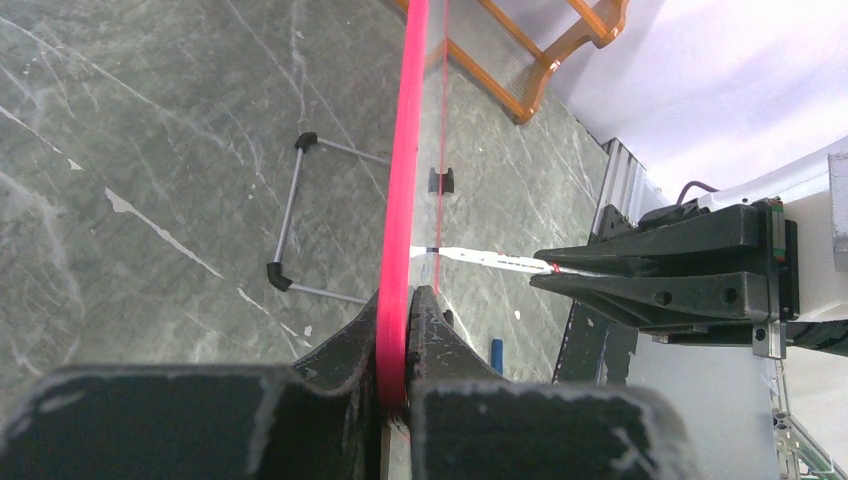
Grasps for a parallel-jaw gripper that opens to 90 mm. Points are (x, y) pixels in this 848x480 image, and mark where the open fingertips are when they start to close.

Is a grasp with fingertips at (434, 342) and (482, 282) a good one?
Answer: No

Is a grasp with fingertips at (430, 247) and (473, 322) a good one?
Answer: No

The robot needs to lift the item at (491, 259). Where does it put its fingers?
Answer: [[460, 290], [499, 249]]

